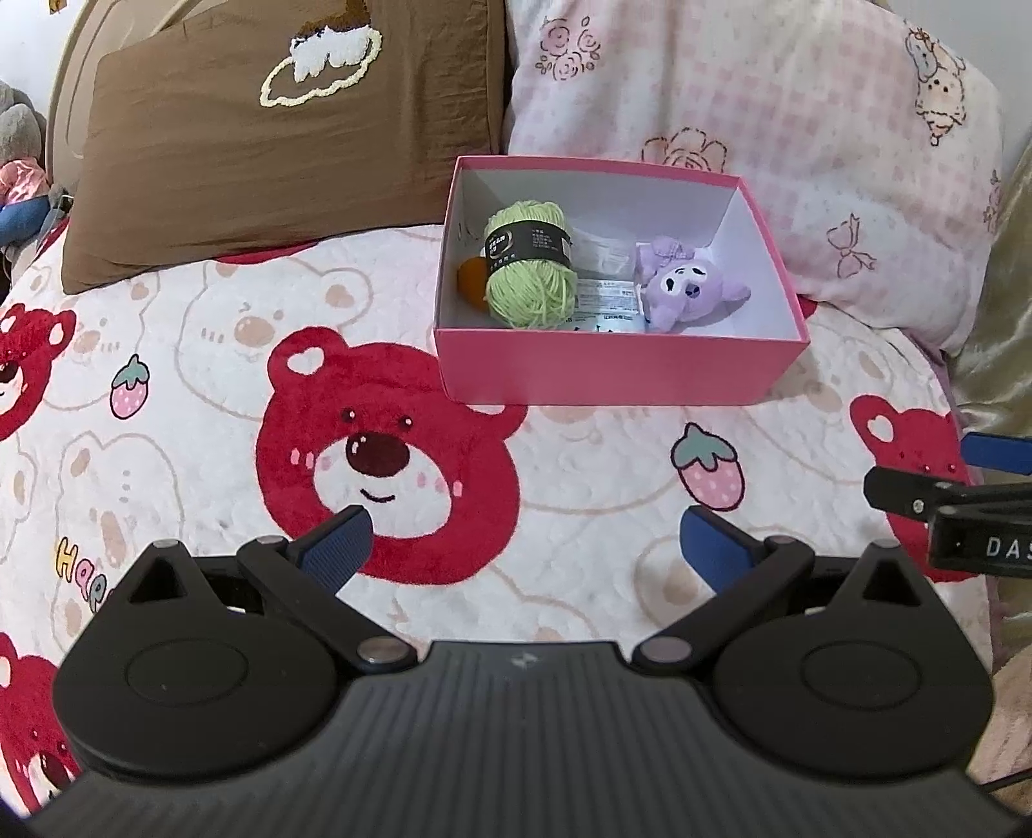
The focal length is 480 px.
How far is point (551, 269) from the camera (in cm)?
37.5
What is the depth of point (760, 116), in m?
0.384
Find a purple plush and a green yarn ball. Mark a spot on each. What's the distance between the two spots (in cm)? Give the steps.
Purple plush: pixel (687, 290), depth ≈ 42.7 cm
Green yarn ball: pixel (529, 271), depth ≈ 36.8 cm
Offset in the image plane ≈ 14.9 cm
Depth offset = 42.7 − 36.8 = 5.9 cm
Straight-line distance = √(offset in the image plane² + depth offset²) = √(14.9² + 5.9²) = 16.0 cm
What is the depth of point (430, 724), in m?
0.047
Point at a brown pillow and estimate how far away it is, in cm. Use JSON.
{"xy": [278, 142], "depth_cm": 41.2}
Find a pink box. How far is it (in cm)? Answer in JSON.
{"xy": [613, 374], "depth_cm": 35.9}
